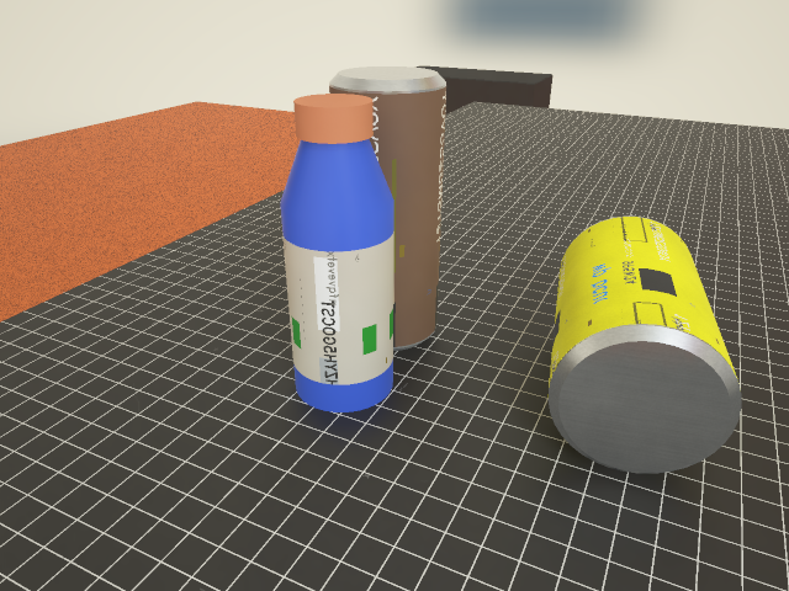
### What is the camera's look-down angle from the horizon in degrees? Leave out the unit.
27

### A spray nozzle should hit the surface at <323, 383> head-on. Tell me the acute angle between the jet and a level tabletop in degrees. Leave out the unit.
1

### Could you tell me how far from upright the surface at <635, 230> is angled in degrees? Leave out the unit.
87

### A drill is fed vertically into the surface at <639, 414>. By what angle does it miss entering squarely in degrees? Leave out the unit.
90

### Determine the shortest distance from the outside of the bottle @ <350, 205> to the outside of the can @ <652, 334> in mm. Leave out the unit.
70

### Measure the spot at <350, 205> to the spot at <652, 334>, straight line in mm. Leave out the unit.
117

